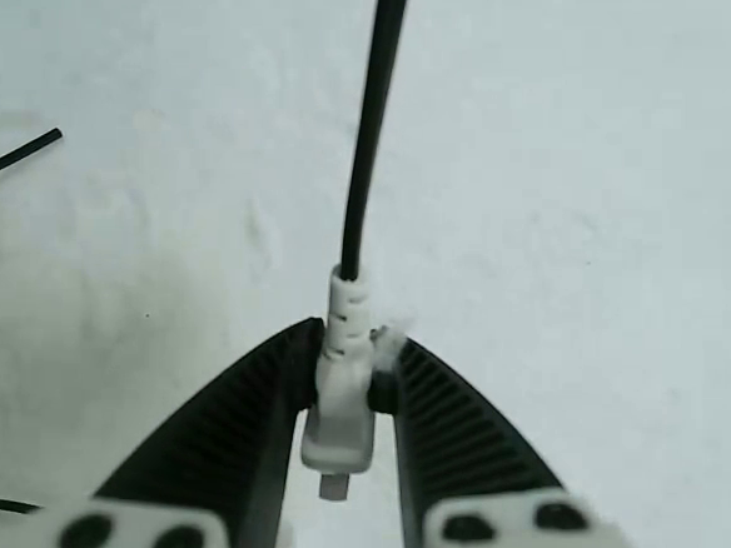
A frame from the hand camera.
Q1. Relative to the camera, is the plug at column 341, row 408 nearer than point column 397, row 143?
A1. yes

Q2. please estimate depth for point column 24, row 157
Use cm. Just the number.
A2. 23.0

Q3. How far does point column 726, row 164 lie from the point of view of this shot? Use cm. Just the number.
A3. 24.3

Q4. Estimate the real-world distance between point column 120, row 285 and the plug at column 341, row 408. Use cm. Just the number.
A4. 13.7

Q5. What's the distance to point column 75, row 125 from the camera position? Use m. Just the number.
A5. 0.233

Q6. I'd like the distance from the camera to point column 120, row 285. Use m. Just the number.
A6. 0.225

